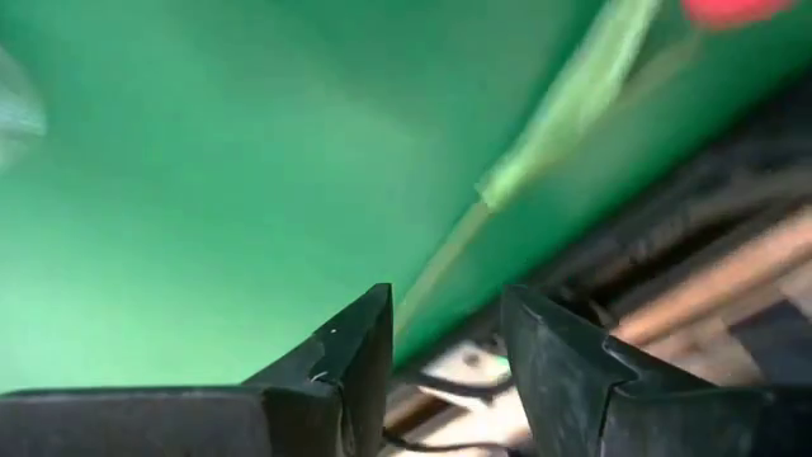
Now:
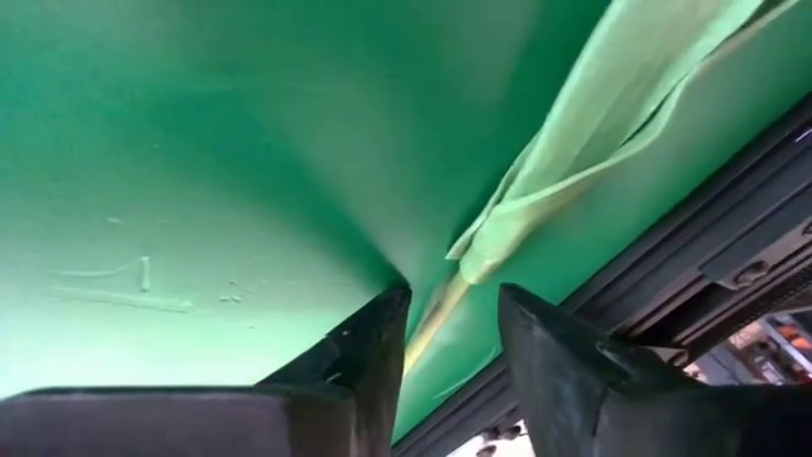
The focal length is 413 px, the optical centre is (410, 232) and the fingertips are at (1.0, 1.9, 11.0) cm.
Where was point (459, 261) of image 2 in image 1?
[481, 194]
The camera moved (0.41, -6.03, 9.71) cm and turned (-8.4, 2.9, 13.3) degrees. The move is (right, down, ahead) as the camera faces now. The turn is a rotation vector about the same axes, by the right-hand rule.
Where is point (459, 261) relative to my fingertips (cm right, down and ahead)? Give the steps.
Match in image 1: (481, 194)
Lens distortion: small
Without the rotation = (481, 194) rotated by (8.4, -2.9, -13.3) degrees = (444, 119)
Shift in y = 119 - 261 = -142 px
Pixels from centre = 119 - 232 = -113 px
Depth = (focal length · move down - pixels from centre · move ahead) / shift = (413 · (-6.03) - (-113) · 9.71) / (-142) = (-2490.39 - (-1097.23)) / (-142) = -1393.16 / (-142) = 9.8 cm
Right of the camera = (x - centre x) · depth / focal length = (459 - 410) · 9.8 / 413 = 1.2 cm
Down from the camera = (y - centre y) · depth / focal length = (261 - 232) · 9.8 / 413 = 0.7 cm
From the fingertips = (right, down, depth) - fingertips = (1.2, 0.7, 9.8) - (1.0, 1.9, 11.0) = (0.2, -1.2, -1.2) cm
Between the fingers? maybe
